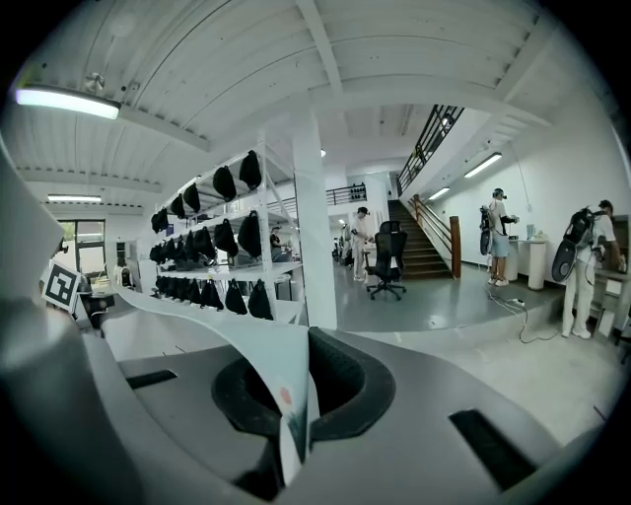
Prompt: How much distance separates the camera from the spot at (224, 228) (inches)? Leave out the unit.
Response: 34.8

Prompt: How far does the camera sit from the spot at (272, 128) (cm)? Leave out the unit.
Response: 140.9

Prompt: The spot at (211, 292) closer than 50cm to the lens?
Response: no

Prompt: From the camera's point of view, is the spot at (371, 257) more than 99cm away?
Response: yes

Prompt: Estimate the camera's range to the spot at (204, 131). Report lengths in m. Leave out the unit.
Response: 1.387

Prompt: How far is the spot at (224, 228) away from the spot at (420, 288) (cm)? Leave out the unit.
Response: 286.8

